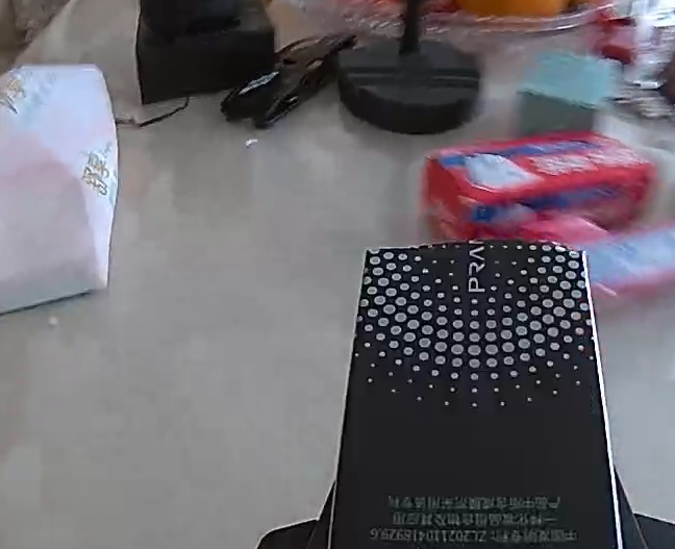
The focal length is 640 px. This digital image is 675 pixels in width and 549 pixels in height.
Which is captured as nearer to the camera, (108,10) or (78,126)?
(78,126)

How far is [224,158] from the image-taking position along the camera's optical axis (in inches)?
14.48

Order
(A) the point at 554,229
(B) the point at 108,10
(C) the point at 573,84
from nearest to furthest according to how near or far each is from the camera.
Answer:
(A) the point at 554,229 < (C) the point at 573,84 < (B) the point at 108,10

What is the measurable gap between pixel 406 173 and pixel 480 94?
10.0 centimetres

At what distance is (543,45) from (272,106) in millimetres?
272

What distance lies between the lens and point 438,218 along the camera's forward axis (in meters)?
0.30

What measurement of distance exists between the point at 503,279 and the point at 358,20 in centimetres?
41.5

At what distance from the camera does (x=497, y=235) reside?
0.887 feet

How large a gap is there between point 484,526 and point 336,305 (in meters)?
0.19

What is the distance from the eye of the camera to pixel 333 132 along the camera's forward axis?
39.0 centimetres

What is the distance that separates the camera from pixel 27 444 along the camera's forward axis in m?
0.22

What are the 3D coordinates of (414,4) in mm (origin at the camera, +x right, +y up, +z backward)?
(45, 185, -411)

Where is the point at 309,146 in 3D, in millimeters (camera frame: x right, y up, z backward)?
(-18, 76, -377)

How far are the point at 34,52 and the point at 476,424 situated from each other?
601 mm

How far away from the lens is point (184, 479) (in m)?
0.21

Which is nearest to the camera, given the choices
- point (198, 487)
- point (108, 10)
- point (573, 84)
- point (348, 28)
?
point (198, 487)

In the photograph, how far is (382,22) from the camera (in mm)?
460

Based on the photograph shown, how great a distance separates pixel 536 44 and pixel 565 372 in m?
0.50

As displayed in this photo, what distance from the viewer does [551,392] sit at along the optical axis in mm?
90

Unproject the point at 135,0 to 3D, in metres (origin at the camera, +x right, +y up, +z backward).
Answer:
(-0.236, 0.302, -0.646)

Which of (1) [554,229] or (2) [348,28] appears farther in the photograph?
(2) [348,28]

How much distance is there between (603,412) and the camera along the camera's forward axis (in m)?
0.09

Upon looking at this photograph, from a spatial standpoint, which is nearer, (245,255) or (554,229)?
(554,229)
